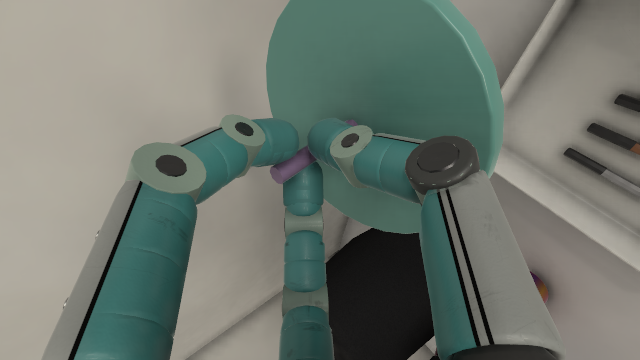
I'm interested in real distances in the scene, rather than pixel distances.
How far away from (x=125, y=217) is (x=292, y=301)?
0.244 feet

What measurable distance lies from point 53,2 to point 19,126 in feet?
0.318

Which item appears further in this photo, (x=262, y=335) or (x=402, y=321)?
(x=262, y=335)

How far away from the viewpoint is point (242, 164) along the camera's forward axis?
0.101 meters

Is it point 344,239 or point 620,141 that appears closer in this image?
point 620,141

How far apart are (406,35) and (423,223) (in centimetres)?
7.5

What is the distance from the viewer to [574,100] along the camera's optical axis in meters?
0.348

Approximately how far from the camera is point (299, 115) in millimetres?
176

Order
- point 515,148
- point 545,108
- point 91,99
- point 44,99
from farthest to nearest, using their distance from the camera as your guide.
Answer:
point 515,148
point 545,108
point 91,99
point 44,99

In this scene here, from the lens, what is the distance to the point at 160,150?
0.261ft

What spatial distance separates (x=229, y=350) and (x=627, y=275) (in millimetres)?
768

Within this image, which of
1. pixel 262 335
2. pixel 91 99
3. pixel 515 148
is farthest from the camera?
pixel 262 335

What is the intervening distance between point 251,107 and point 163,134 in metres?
0.103

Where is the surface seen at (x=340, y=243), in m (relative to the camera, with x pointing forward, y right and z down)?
(0.934, 0.061, 0.190)

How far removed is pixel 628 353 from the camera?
422 mm

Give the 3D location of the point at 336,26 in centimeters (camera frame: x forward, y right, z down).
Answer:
(13.1, 0.7, -6.4)

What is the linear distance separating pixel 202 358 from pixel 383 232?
561 mm

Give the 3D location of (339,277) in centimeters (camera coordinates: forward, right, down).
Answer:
(45.4, 2.8, 14.1)

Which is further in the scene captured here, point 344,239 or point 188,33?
point 344,239

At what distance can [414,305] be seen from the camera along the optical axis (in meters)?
0.437

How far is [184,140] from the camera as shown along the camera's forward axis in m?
0.090

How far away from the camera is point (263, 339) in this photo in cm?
78.8

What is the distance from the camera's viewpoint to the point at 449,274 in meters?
0.059
